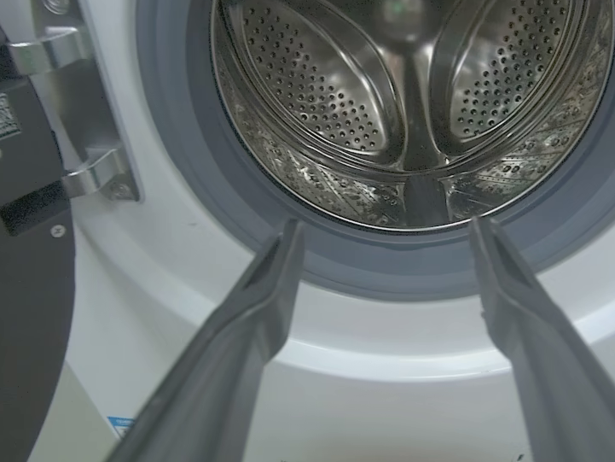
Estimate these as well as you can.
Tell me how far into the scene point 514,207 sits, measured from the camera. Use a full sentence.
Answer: From the viewpoint of this photo, point 514,207 is 35.1 cm away.
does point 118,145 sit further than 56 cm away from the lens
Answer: Nope.
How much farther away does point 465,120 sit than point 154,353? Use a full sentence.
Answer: The difference in camera distance, point 465,120 minus point 154,353, is 20.9 cm.
